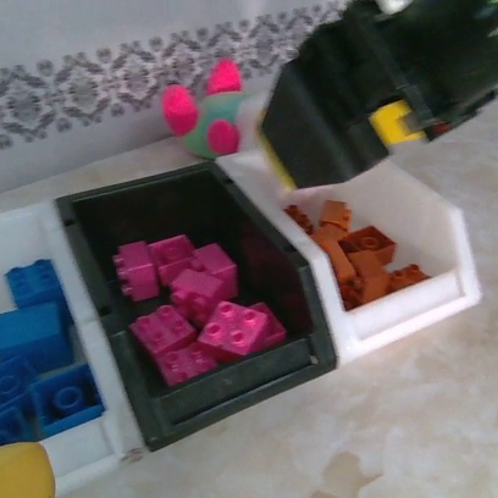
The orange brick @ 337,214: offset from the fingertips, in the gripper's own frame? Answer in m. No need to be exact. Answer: Move the gripper 0.04 metres to the right, 0.04 metres down and 0.32 metres forward.
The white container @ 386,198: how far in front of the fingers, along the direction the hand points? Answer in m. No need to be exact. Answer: 0.31 metres along the approach axis.
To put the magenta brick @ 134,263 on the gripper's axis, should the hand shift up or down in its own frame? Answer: You'd move down.
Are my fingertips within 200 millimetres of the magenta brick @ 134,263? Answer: No
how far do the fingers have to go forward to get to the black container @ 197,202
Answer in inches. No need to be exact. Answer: Something like 12 inches.
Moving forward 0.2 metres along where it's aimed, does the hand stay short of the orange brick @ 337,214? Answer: Yes
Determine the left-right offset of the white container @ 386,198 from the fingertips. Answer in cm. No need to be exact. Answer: It's 8 centimetres to the right.
